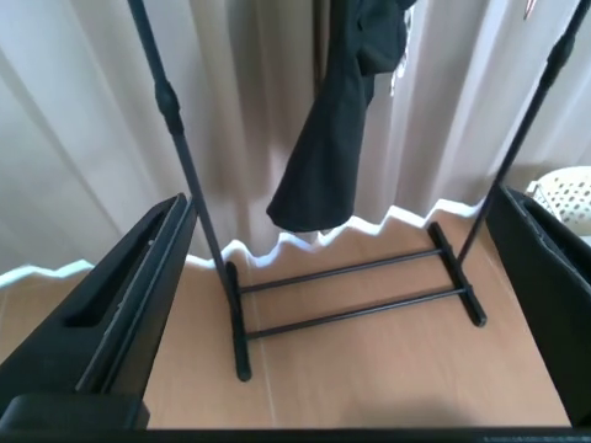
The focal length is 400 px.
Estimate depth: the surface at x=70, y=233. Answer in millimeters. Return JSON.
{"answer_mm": 1282}
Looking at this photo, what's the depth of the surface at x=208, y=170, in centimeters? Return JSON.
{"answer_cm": 117.7}
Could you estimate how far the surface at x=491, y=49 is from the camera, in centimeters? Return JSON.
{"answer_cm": 107.0}
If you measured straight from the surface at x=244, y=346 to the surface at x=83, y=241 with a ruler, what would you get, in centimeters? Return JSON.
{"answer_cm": 62.8}
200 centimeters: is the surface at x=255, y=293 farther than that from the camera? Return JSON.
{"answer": false}
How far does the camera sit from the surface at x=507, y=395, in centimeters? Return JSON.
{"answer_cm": 112.0}
